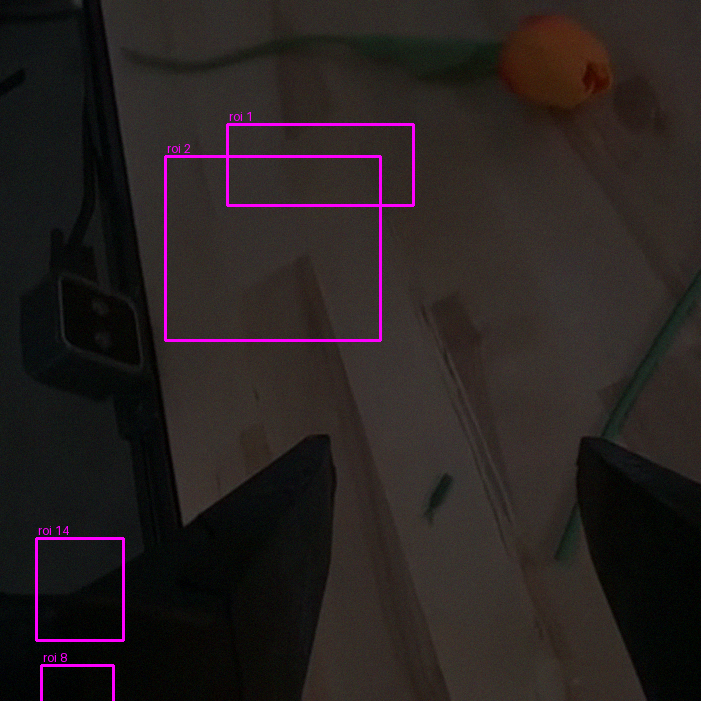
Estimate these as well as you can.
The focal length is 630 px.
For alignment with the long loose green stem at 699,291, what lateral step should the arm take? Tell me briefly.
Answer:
About 9.4 centimeters right.
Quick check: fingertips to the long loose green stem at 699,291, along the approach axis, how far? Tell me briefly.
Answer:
12.4 centimeters along the approach axis.
